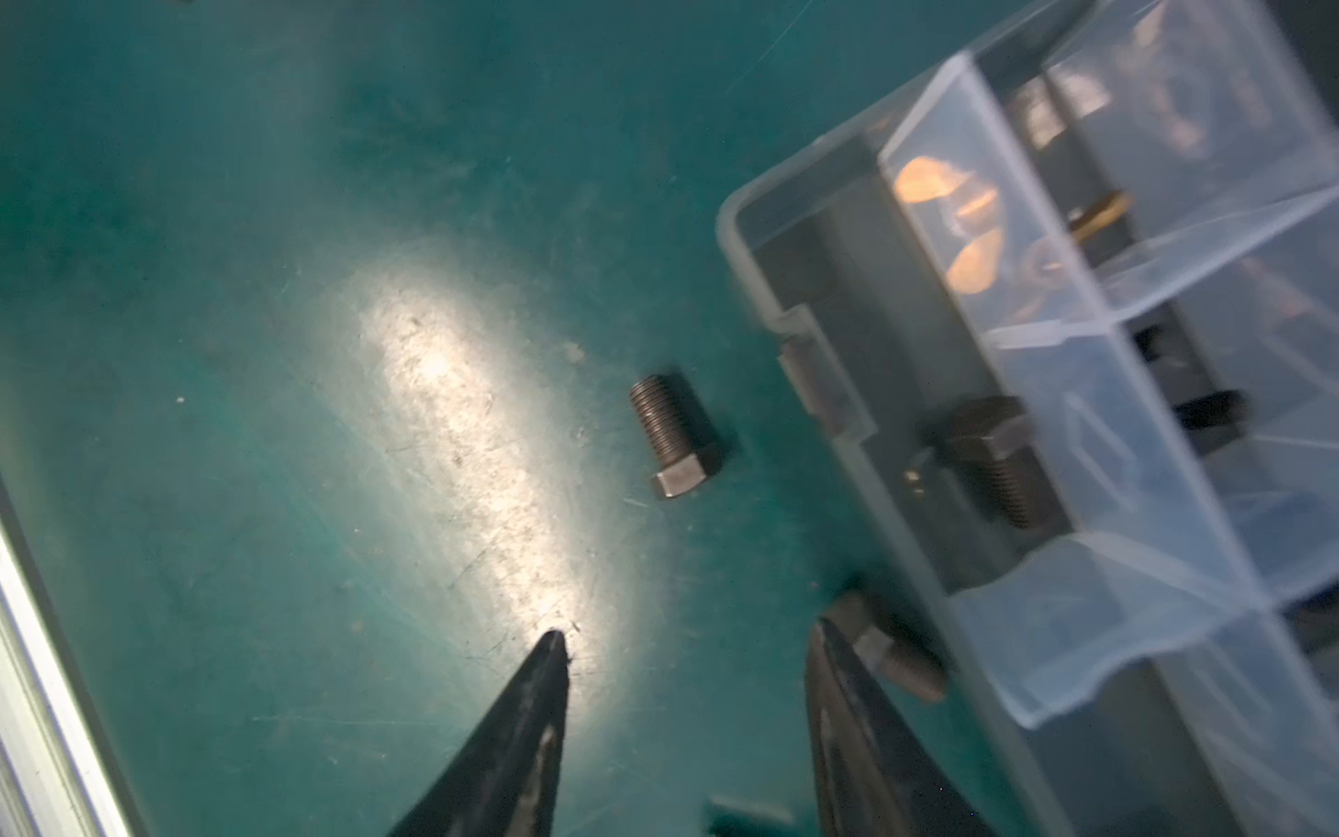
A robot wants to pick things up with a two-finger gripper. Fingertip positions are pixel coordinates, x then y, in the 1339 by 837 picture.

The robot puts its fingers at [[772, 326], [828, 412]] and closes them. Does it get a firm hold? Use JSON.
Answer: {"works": false, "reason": "finger_hits_object"}

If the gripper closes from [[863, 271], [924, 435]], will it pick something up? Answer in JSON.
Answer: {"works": false, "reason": "misses"}

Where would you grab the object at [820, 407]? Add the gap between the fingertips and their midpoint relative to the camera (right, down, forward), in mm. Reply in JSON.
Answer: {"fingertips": [[748, 407], [856, 352]], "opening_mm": 38, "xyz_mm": [44, -8, 152]}

